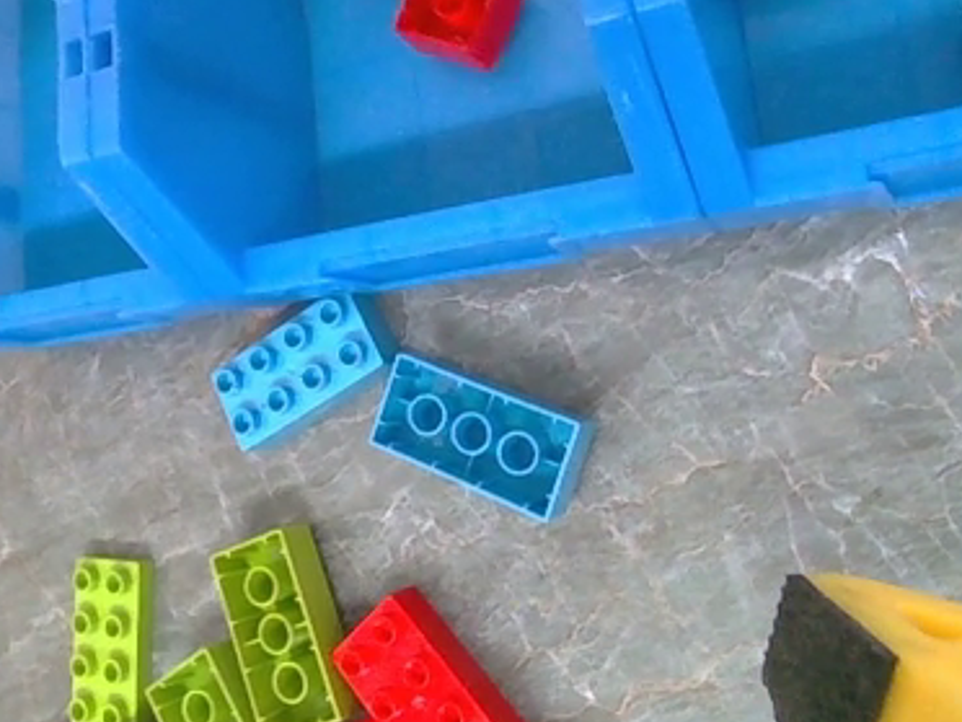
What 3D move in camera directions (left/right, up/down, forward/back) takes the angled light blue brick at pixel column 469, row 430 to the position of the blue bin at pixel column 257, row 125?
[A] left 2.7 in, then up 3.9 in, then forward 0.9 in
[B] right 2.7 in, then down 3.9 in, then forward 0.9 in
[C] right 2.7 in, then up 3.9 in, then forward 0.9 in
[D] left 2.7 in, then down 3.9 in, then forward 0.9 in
[A]
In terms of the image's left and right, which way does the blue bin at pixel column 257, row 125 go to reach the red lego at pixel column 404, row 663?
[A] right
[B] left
[A]
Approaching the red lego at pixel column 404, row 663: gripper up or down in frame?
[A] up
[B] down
[B]
